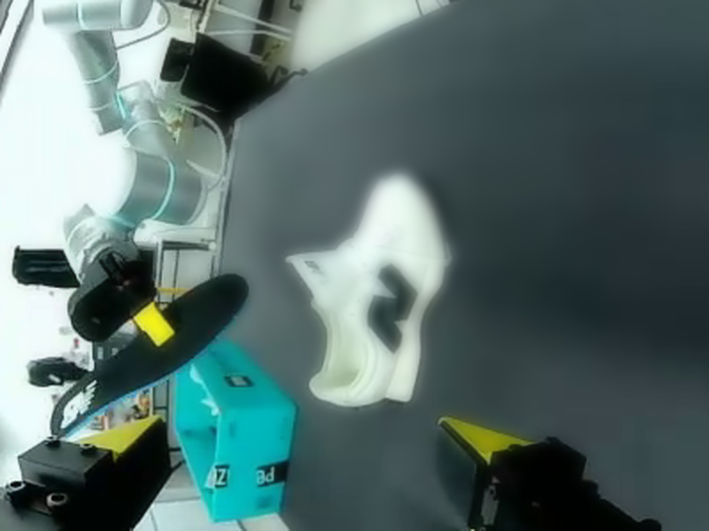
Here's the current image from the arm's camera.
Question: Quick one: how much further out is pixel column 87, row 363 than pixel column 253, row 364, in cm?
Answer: by 192 cm

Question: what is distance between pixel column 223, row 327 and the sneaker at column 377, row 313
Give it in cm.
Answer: ~17 cm

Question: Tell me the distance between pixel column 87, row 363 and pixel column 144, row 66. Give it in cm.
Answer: approx 285 cm

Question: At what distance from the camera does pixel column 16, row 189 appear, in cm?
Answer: About 221 cm from the camera.

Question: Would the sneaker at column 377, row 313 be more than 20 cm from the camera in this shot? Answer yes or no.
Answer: Yes.

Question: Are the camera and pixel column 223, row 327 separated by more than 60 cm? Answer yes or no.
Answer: No.

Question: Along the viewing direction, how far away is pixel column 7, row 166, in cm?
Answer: Depth: 212 cm.

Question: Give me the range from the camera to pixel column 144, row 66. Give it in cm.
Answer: It's about 271 cm away.

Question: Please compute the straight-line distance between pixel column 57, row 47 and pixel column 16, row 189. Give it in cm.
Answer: Straight line: 138 cm.

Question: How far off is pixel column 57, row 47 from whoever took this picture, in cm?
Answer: Estimated at 216 cm.

